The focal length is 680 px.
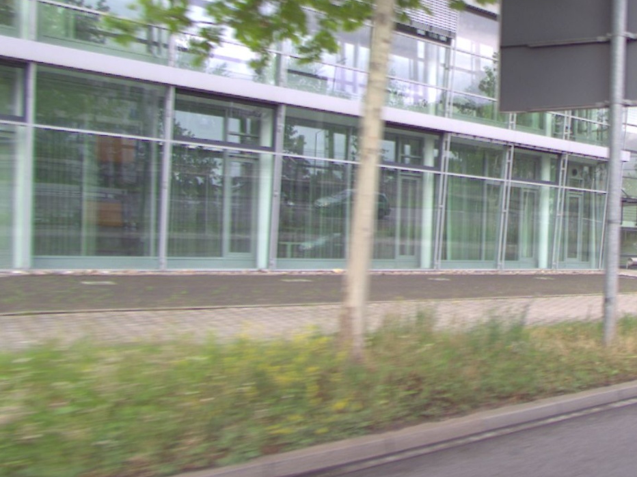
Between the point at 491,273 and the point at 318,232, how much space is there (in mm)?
10205

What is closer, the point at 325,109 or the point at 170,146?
the point at 170,146

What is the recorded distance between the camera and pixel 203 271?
15.5 m

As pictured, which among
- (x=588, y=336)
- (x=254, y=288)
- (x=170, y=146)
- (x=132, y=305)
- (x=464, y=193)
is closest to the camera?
(x=588, y=336)

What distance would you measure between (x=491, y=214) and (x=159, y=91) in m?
10.9

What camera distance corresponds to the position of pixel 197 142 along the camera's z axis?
1599cm

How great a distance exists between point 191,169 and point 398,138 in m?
32.8

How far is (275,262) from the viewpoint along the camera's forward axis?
16864 millimetres

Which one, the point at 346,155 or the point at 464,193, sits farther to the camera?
the point at 464,193

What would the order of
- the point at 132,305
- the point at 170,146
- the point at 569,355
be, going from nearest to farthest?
1. the point at 569,355
2. the point at 132,305
3. the point at 170,146

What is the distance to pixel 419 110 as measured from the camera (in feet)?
63.4

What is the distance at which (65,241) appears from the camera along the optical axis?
49.0 ft

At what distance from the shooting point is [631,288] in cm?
1537

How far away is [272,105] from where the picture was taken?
16742 millimetres

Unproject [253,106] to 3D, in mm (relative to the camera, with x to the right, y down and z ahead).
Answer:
(-1539, -3142, 17416)

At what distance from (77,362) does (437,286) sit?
32.7 ft

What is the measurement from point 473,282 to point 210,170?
124 ft

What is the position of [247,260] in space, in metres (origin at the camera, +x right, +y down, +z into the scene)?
(-1.72, 0.53, 17.53)

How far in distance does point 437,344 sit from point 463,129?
45.3 feet

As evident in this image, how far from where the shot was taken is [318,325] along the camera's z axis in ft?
22.1

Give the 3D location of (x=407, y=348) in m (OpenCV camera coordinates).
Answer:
(0.90, 1.07, 6.78)

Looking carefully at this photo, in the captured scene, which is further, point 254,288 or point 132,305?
point 254,288

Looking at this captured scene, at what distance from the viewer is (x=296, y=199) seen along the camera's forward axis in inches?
1676
